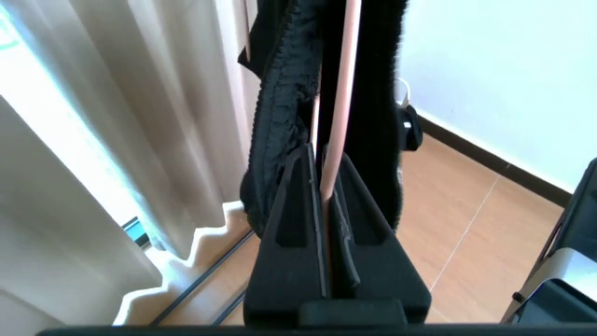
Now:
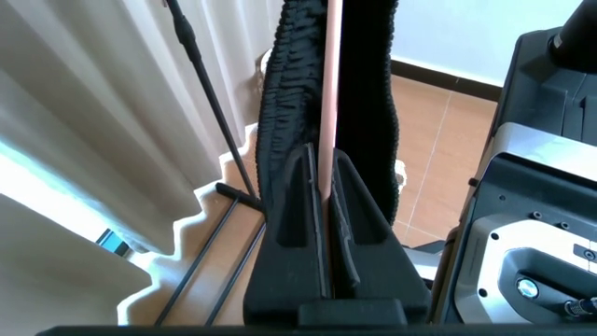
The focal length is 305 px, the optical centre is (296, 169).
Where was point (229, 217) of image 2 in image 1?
[248, 239]
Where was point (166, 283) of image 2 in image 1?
[173, 287]
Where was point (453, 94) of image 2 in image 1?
[500, 179]
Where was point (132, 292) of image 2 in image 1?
[141, 287]
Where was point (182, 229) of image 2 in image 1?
[202, 237]
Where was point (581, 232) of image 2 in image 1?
out of view
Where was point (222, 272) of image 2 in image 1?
[227, 291]
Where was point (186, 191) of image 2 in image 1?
[216, 202]
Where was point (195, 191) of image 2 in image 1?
[224, 204]
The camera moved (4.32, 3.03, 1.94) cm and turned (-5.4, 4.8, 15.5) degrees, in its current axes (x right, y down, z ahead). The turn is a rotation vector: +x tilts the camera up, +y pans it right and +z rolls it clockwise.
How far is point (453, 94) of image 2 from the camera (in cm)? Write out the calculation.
Match in image 1: (500, 179)
Lens distortion: small
Without the rotation = (500, 179) rotated by (5.4, -4.8, -15.5) degrees = (459, 101)
Disparity in y = 101 - 94 = 7 px, too small to triangulate
Depth: about 154.6 cm
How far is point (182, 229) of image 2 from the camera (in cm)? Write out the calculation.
Match in image 1: (202, 237)
Lens distortion: small
Without the rotation = (202, 237) rotated by (5.4, -4.8, -15.5) degrees = (194, 235)
Disparity in x = 194 - 182 = 12 px
Pixels from centre = 194 - 296 = -102 px
Depth = (focal length * move right - pixels from centre * move ahead) / disparity = (305 * 4.32 - (-102) * 1.94) / 12 = (1317.6 - (-197.88)) / 12 = 1515.48 / 12 = 126.3 cm
